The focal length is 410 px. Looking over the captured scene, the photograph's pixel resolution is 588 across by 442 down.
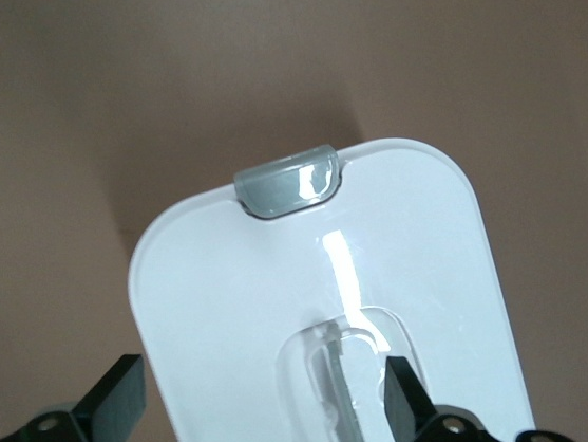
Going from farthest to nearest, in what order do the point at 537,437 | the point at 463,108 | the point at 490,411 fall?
the point at 463,108
the point at 490,411
the point at 537,437

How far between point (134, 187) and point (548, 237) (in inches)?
17.16

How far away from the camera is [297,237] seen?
25.7 centimetres

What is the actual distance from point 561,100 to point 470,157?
11.7 centimetres

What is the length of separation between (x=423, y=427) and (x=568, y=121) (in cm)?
44.9

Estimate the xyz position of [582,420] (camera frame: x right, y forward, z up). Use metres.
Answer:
(0.330, 0.467, -0.228)

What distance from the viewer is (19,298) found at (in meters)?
0.387

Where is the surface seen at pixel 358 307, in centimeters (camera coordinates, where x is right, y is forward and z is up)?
(4.2, 26.7, -5.6)

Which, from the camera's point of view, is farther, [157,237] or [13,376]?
[13,376]

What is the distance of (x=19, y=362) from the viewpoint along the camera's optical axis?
39.1 cm

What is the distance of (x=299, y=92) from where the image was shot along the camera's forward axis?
402 millimetres

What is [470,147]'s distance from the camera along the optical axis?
1.400 feet

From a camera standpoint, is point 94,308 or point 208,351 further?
point 94,308

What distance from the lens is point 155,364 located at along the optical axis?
0.843ft

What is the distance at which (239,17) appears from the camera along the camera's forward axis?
39.0 cm

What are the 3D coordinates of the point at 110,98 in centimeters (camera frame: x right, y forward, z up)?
(-17.3, 38.2, 11.5)

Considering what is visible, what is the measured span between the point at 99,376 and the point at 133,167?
21.0 centimetres

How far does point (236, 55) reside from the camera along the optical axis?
39.3 centimetres

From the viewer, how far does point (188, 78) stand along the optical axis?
0.389 meters

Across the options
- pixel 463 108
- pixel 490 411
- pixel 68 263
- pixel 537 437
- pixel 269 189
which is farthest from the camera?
pixel 463 108

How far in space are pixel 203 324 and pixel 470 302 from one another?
177mm

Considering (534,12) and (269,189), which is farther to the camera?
(534,12)

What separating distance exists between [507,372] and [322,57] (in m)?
0.315
